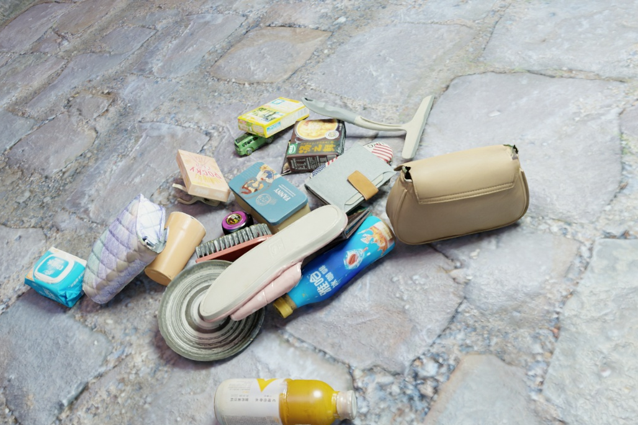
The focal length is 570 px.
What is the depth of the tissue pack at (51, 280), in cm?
111.8
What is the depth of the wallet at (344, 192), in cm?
99.7
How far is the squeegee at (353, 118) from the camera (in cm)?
111.3
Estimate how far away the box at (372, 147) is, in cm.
106.5
